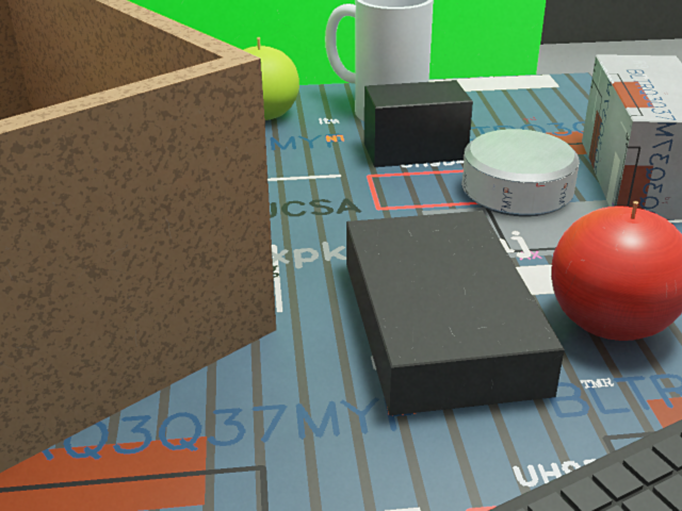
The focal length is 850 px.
Operator: Given the box at (652, 135) and the mug at (384, 44), return the one farther from the camera.
Robot: Of the two, the box at (652, 135) and the mug at (384, 44), the farther is the mug.
Operator: Less than 2000 millimetres from the camera: is that where the spot at pixel (387, 163) is? True or false?
Robot: true
Operator: Which sits in front relative to the camera, the spot at pixel (361, 472) or the spot at pixel (243, 36)?
Robot: Between the spot at pixel (243, 36) and the spot at pixel (361, 472), the nearer to the camera turns out to be the spot at pixel (361, 472).
Operator: what is distance of the spot at pixel (338, 247) to the camera
In mm, please.
Robot: The depth at the spot at pixel (338, 247) is 594 millimetres.
Operator: Range to the spot at pixel (500, 155) in mm?
Robot: In this image, the depth of the spot at pixel (500, 155) is roughly 634 millimetres.
Operator: depth of the spot at pixel (317, 104)
In mm, please.
Robot: The photo places the spot at pixel (317, 104) at a depth of 806 millimetres.
Operator: How much distance separates the camera from the spot at pixel (323, 438) in mm?
Robot: The photo places the spot at pixel (323, 438) at a depth of 440 millimetres.
Operator: Estimate the distance that separates the mug at (384, 44) and the box at (652, 135). In mm, please.
Robot: distance from the mug at (384, 44) to the box at (652, 135) is roughly 244 millimetres
